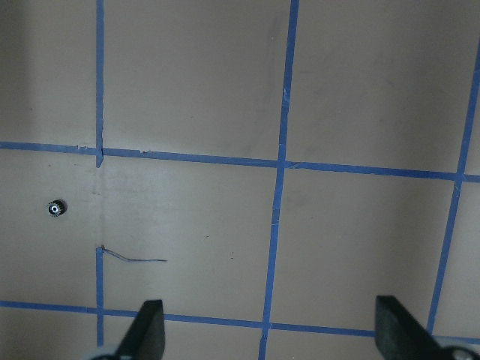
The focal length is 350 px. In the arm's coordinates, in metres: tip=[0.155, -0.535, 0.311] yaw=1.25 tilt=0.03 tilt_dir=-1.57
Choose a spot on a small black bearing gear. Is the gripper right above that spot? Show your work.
Small black bearing gear: pixel (57, 208)
Going straight down, the gripper lands at: (258, 193)
Error right in the picture ≈ -0.277 m
Error up in the picture ≈ -0.015 m
Picture right, in the arm's axes = (cos(yaw), sin(yaw)) = (cos(1.25), sin(1.25)) = (0.315, 0.949)
Picture up, in the arm's axes = (-sin(yaw), cos(yaw)) = (-0.949, 0.315)
Move = error right × picture right + error up × picture up = -0.277 × (0.315, 0.949) + (-0.015) × (-0.949, 0.315) = (-0.073, -0.268) m
Goal = tip + move = (0.155, -0.535) + (-0.073, -0.268) = (0.082, -0.803) m
Length of the move = √((-0.073)² + (-0.268)²) = 0.278 m
Lined up (within 0.02 m)? 0.278 ≥ 0.02, so no
